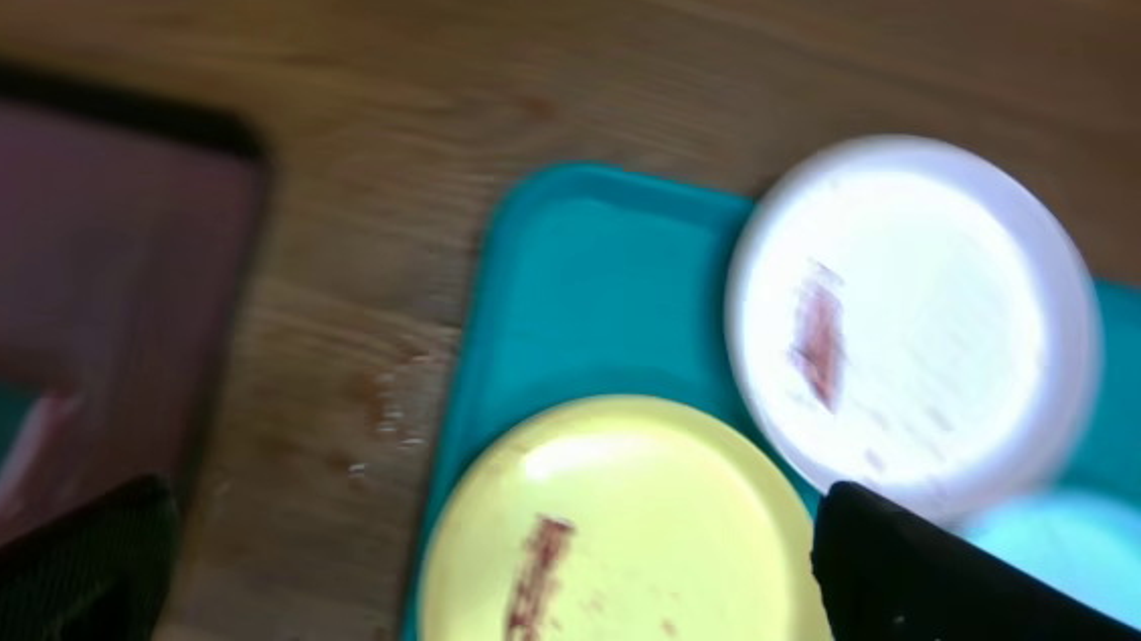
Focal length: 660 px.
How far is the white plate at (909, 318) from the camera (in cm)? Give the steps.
Actual span ≈ 18.6 cm
Edge pixels: (731, 271), (1094, 378)
Span in the image = √((1094 − 731)² + (378 − 271)²) = 378 px
Distance = focal length × actual span ÷ span in the image = 660 × 18.6 ÷ 378 = 32.5 cm
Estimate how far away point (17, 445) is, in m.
0.284
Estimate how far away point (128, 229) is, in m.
0.316
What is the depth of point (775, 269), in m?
0.329
